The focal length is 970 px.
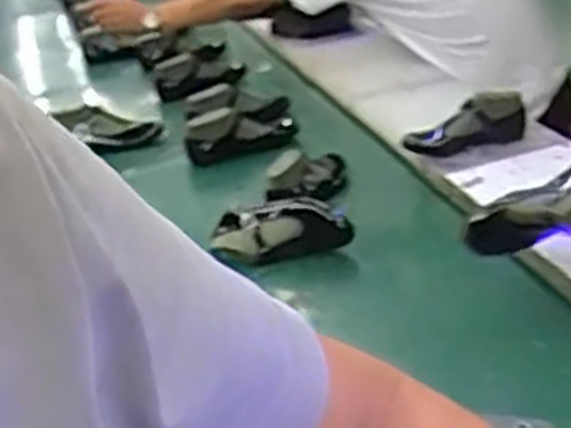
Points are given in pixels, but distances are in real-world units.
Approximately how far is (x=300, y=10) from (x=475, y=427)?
2394mm

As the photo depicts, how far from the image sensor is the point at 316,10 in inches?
102.71

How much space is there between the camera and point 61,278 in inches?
9.74

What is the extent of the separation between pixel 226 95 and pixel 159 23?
0.645 m

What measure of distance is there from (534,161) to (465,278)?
0.273 m

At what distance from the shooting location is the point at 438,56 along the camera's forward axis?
2.384m

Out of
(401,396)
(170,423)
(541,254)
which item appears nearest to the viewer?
(170,423)

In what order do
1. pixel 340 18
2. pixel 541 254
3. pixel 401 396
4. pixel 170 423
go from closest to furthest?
pixel 170 423
pixel 401 396
pixel 541 254
pixel 340 18

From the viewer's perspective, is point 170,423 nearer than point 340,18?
Yes

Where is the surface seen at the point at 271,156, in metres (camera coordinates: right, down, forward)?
(-0.022, -0.105, 1.772)

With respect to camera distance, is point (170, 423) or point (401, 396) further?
point (401, 396)

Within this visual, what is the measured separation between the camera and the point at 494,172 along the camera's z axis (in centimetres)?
162.9

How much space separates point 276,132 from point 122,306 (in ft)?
5.902

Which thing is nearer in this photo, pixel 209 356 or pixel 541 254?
pixel 209 356

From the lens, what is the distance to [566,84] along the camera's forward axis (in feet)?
7.236

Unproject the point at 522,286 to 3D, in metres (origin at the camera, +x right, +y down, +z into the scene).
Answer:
(0.344, 0.106, 1.386)

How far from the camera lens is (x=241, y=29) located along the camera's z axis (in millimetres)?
2928

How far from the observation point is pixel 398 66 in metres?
2.492

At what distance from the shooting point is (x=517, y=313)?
1.384m

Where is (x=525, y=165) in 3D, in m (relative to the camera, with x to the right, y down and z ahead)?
(0.412, -0.083, 1.632)

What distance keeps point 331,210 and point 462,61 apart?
94.9 centimetres

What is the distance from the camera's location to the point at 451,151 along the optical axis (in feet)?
5.700

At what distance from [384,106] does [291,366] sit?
6.085 ft
